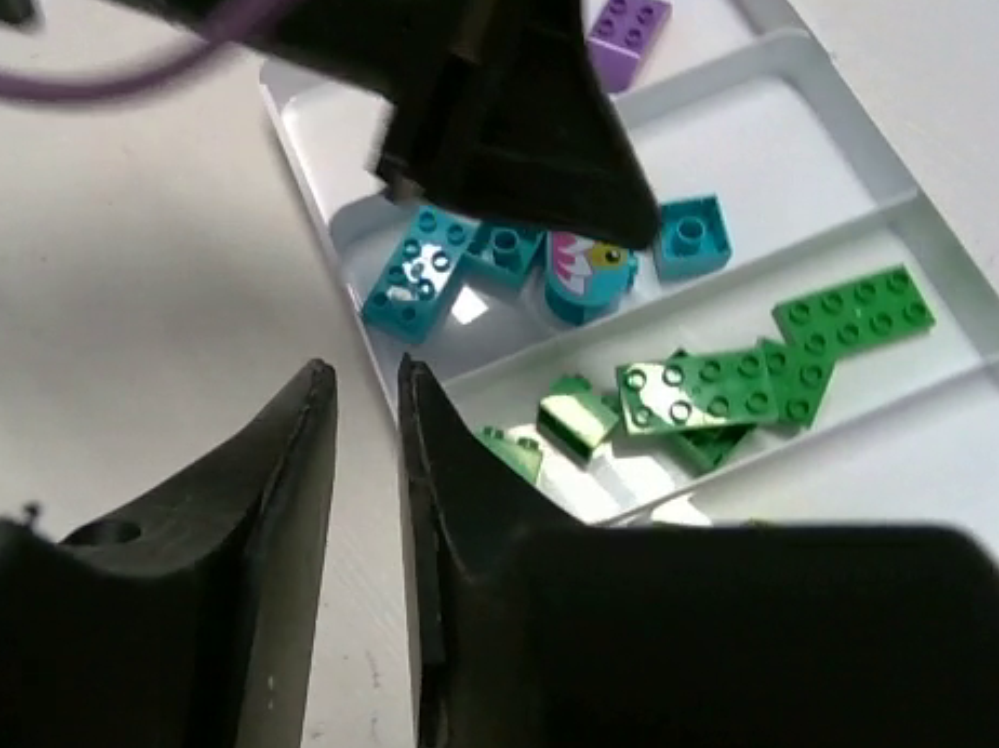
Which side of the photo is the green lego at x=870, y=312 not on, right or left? left
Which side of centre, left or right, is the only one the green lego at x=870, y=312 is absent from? left
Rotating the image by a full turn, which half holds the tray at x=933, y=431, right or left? right
